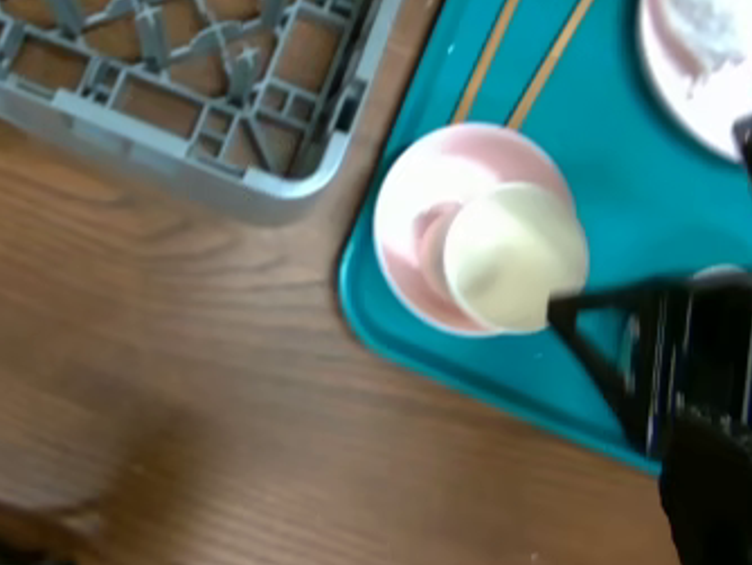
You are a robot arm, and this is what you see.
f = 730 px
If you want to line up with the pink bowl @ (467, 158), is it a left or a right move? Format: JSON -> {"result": "right"}
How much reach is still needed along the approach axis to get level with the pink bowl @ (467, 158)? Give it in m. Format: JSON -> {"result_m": 0.312}
